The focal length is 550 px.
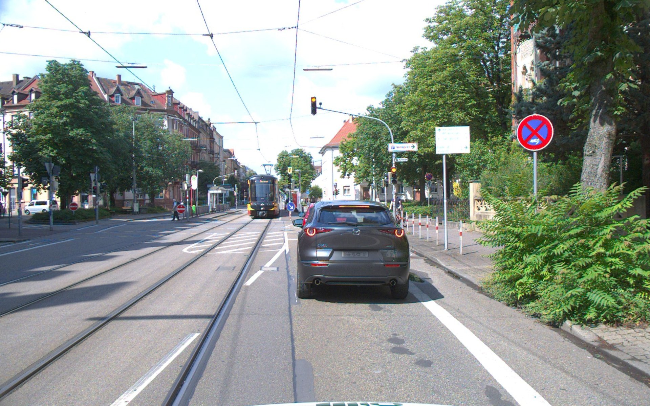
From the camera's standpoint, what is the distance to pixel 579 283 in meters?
6.83

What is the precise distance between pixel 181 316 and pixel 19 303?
121 inches

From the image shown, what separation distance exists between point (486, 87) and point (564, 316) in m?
30.1

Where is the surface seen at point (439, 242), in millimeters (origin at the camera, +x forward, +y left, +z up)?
(17854, -3565, -1338)

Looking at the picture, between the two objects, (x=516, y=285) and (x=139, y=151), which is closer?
(x=516, y=285)

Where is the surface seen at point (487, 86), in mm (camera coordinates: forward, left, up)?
(35265, -10129, 6999)

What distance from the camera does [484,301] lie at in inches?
343

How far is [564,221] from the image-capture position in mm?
7454

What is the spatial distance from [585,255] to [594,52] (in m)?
2.78

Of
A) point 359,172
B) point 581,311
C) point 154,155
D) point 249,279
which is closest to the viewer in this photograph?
point 581,311

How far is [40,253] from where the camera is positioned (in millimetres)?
18083

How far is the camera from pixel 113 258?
15.1 meters

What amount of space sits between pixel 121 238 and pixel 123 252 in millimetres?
8647

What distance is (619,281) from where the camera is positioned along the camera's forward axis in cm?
709

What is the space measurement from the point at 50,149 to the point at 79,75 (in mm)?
6648

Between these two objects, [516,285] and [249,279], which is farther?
[249,279]

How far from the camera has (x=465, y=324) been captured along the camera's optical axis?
6.97m

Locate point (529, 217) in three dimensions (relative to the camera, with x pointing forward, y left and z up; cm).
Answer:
(860, -313, -26)

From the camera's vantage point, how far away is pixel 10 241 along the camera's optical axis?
24457mm

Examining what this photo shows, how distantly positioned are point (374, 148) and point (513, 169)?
90.5 feet

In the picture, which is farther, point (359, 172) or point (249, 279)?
point (359, 172)

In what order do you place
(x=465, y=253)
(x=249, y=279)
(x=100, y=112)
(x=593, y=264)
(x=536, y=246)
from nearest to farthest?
(x=593, y=264)
(x=536, y=246)
(x=249, y=279)
(x=465, y=253)
(x=100, y=112)

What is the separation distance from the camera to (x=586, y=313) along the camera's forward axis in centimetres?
686
